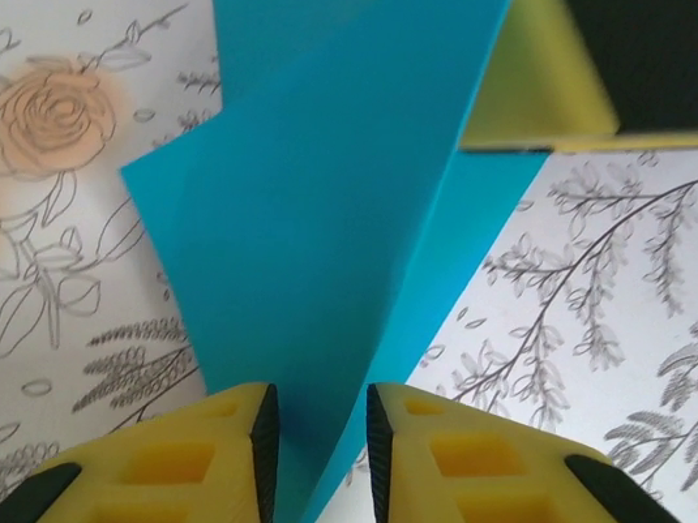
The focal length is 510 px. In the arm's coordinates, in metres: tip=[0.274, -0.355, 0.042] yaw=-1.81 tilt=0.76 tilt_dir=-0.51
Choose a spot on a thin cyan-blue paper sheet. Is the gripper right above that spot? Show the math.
Thin cyan-blue paper sheet: pixel (322, 223)
Spot straight below the gripper: (309, 400)
Error right in the picture: about 0.001 m
Error up in the picture: about 0.034 m
Picture right, in the arm's axes = (cos(yaw), sin(yaw)) = (cos(-1.81), sin(-1.81)) = (-0.237, -0.972)
Picture up, in the arm's axes = (-sin(yaw), cos(yaw)) = (0.972, -0.237)
Move = error right * picture right + error up * picture up = 0.001 * (-0.237, -0.972) + 0.034 * (0.972, -0.237) = (0.033, -0.009) m
New position = tip + move = (0.274, -0.355) + (0.033, -0.009) = (0.307, -0.364) m
Distance to move = sqrt(0.033^2 + (-0.009)^2) = 0.034 m
Lined up (within 0.02 m)? 0.034 >= 0.02, so no
